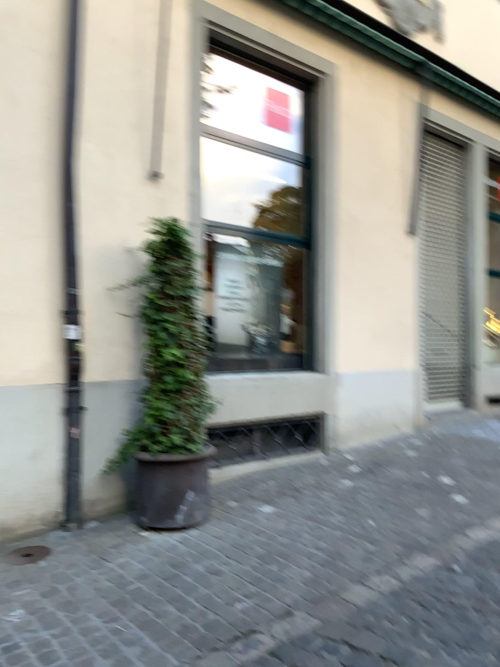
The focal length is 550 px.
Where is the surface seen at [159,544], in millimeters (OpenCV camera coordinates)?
(-556, 1347, 3416)

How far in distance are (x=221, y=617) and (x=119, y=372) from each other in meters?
2.10

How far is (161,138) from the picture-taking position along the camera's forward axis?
4551mm

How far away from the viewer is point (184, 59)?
470 cm

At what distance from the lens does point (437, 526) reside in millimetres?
3525

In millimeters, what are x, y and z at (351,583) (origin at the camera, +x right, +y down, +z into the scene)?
(530, 1330, 2861)

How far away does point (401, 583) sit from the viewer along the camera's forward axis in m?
2.83

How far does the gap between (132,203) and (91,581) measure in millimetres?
2705

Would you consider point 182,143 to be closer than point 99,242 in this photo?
No

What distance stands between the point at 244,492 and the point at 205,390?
38.0 inches

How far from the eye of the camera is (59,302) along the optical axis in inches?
155

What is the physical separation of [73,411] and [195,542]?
4.27 feet

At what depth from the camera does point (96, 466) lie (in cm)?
402

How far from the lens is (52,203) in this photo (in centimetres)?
390

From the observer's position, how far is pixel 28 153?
3.81 m

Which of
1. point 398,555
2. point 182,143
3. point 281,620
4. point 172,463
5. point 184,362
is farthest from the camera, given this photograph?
point 182,143

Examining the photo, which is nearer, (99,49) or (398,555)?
(398,555)

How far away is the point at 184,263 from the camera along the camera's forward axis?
4.12 meters

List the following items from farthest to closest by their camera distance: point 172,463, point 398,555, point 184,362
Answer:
point 184,362 → point 172,463 → point 398,555

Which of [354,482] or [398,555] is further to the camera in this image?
[354,482]

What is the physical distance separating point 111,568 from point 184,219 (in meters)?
2.76

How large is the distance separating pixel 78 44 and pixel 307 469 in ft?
12.5

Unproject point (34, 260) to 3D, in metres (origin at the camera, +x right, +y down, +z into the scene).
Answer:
(-1.48, -0.45, 3.81)
